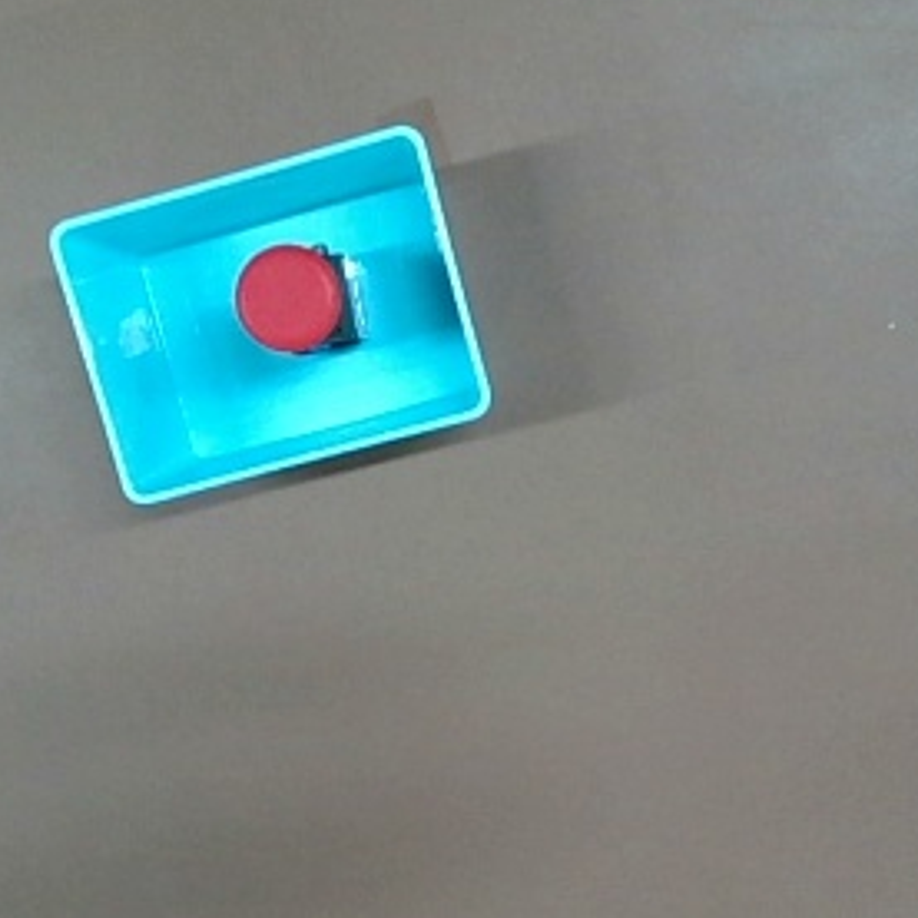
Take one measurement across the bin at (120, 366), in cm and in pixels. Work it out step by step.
Physical size ≈ 15.3 cm
Edge pixels: (91, 371), (454, 267)
Size in pixels = √((454 - 91)² + (371 - 267)²) = 378 px
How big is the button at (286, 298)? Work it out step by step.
Physical size ≈ 4.2 cm
Edge pixels: (236, 298), (352, 298)
Size in pixels = 352 - 236 = 116 px
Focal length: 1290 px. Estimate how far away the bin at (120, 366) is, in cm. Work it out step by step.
Depth = focal length · physical size / size in pixels = 1290 · 15.3 / 378 = 52.2 cm
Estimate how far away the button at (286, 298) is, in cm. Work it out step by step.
Depth = focal length · physical size / size in pixels = 1290 · 4.2 / 116 = 46.7 cm
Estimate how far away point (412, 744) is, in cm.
56.7
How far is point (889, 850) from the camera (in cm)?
56.4
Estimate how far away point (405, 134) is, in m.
0.459
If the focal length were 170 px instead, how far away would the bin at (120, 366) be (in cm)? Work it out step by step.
Depth = focal length · physical size / size in pixels = 170 · 15.3 / 378 = 6.9 cm
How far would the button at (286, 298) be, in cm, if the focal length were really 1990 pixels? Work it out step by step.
Depth = focal length · physical size / size in pixels = 1990 · 4.2 / 116 = 72.1 cm
